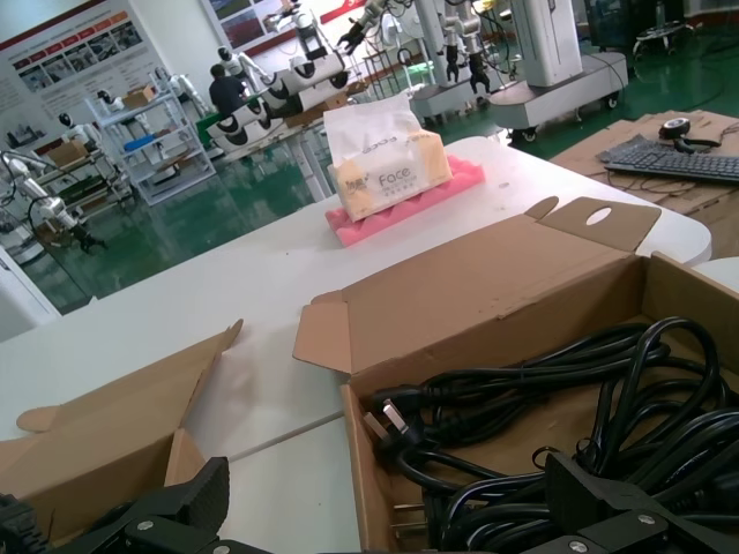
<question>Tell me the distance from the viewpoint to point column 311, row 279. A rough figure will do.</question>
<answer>I'd say 0.6 m.</answer>
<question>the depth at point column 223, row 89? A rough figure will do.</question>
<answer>Estimated at 4.8 m.</answer>
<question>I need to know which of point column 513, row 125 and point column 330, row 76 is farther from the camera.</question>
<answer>That would be point column 513, row 125.</answer>
